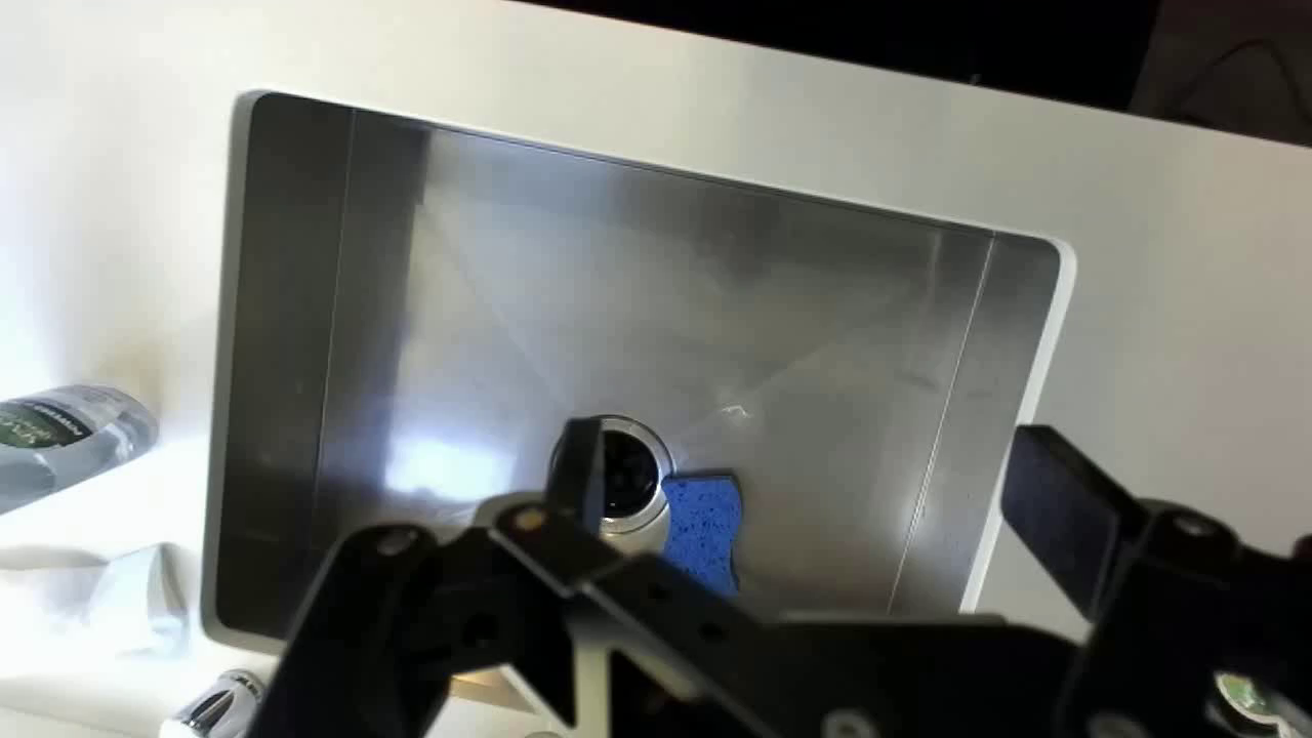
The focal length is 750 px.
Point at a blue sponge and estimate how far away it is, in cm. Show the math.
Location: (703, 498)
Opposite edges: (668, 536), (736, 535)
Span in the image = √((736 - 668)² + (536 - 535)²) = 68 px
Actual span ≈ 6.3 cm
Distance from the camera = focal length × actual span / span in the image = 750 × 6.3 / 68 = 69.5 cm
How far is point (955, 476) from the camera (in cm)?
62.4
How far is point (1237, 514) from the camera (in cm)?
50.0
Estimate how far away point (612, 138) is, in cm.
48.2
